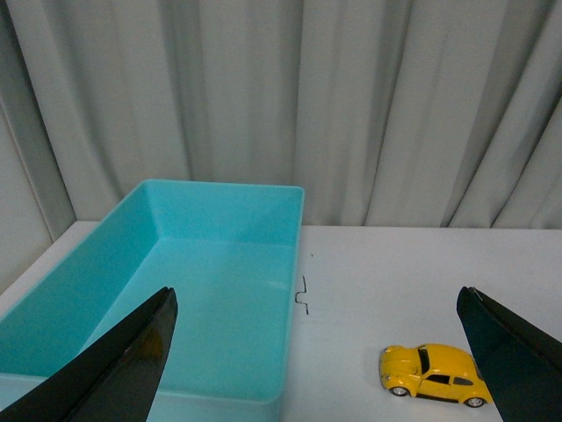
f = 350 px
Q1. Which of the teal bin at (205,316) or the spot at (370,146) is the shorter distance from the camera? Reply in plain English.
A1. Between the teal bin at (205,316) and the spot at (370,146), the lens is nearest to the teal bin at (205,316).

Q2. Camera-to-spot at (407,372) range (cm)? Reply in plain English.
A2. From where the picture was taken, the spot at (407,372) is about 33 cm away.

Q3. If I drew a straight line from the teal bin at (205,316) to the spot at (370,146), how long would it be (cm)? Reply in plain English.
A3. Going straight from the teal bin at (205,316) to the spot at (370,146) covers 33 cm.

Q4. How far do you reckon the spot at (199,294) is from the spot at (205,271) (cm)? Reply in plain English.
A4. In the real scene, the spot at (199,294) and the spot at (205,271) are separated by 4 cm, point to point.

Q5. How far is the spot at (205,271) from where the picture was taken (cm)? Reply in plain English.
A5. The spot at (205,271) is at a depth of 49 cm.

